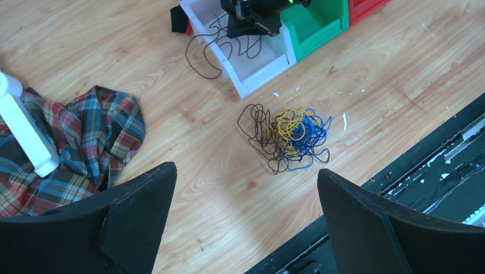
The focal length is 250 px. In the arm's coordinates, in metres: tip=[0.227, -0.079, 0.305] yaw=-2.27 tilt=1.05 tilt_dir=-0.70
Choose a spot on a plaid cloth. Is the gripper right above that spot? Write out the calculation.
Plaid cloth: at (93, 128)
Going straight down, the gripper lands at: (246, 178)
Gap right in the image: about -0.247 m
Gap up in the image: about 0.075 m
Image right, in the arm's axes = (cos(yaw), sin(yaw)) = (cos(-2.27), sin(-2.27)) = (-0.644, -0.765)
Image up, in the arm's axes = (-sin(yaw), cos(yaw)) = (0.765, -0.644)
Move = gap right * image right + gap up * image up = -0.247 * (-0.644, -0.765) + 0.075 * (0.765, -0.644) = (0.216, 0.141) m
New position = tip + move = (0.227, -0.079) + (0.216, 0.141) = (0.443, 0.062) m
Length of the move = sqrt(0.216^2 + 0.141^2) = 0.258 m
Lined up (within 0.02 m)? 0.258 >= 0.02, so no
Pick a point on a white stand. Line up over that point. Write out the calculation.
White stand: at (39, 150)
Going straight down, the gripper lands at: (246, 178)
Gap right in the image: about -0.329 m
Gap up in the image: about 0.036 m
Image right, in the arm's axes = (cos(yaw), sin(yaw)) = (cos(-2.27), sin(-2.27)) = (-0.644, -0.765)
Image up, in the arm's axes = (-sin(yaw), cos(yaw)) = (0.765, -0.644)
Move = gap right * image right + gap up * image up = -0.329 * (-0.644, -0.765) + 0.036 * (0.765, -0.644) = (0.239, 0.229) m
New position = tip + move = (0.227, -0.079) + (0.239, 0.229) = (0.466, 0.150) m
Length of the move = sqrt(0.239^2 + 0.229^2) = 0.331 m
Lined up before the move (within 0.02 m)? 0.331 >= 0.02, so no
